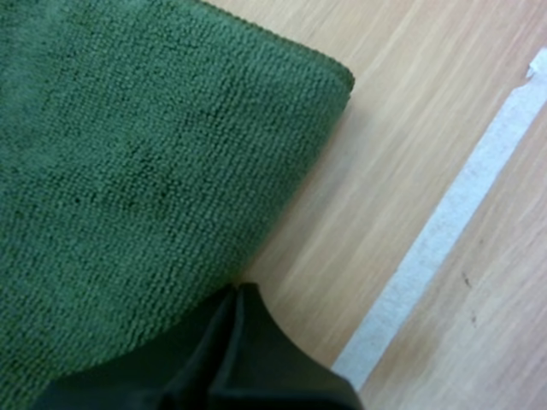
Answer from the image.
[request] How far does the spot at pixel <135, 311> lie from the point of view of this shot? Measure in inches. Return JSON.
[reply] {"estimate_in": 3.8}
[request] what is distance of the spot at pixel <454, 309> to the camera
Measure in inches. Return JSON.
[reply] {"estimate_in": 4.6}
[request] What's the spatial distance between the spot at pixel <55, 178> and the spot at pixel <394, 383>? Measure in inches. Return JSON.
[reply] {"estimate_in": 5.2}
[request] depth from camera for the spot at pixel <444, 154>
Measure in inches. Return JSON.
[reply] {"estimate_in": 4.9}
